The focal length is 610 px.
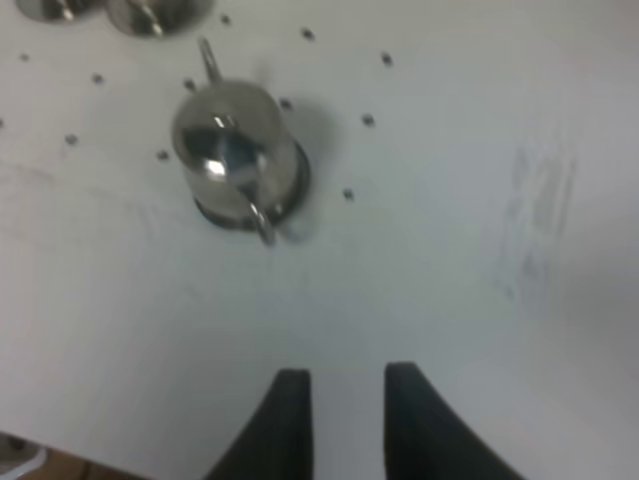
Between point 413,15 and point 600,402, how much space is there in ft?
1.104

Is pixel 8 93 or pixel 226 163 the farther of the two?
pixel 8 93

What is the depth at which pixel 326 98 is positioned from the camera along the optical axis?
0.502m

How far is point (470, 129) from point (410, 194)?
0.073 m

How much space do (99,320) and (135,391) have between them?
6.2 centimetres

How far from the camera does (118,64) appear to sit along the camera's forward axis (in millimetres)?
533

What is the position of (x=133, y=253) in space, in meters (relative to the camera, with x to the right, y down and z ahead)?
(-0.146, 0.010, 0.473)

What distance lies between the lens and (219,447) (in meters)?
0.420

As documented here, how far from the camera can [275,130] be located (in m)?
0.395

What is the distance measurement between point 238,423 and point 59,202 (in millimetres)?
231

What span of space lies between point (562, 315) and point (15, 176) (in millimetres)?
440

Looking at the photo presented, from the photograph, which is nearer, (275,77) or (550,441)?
(550,441)

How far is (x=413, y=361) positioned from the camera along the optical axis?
16.80 inches

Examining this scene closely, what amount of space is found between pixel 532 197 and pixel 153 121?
12.22 inches

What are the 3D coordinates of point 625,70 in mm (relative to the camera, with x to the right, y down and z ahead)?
(240, -135, 486)

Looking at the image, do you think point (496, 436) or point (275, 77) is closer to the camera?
point (496, 436)

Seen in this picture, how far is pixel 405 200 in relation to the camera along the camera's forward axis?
0.466 metres

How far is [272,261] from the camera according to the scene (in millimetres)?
460

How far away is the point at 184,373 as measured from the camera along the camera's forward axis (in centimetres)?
43.8

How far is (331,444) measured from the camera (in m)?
0.414

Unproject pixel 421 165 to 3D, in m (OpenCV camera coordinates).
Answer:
(0.078, -0.059, 0.475)
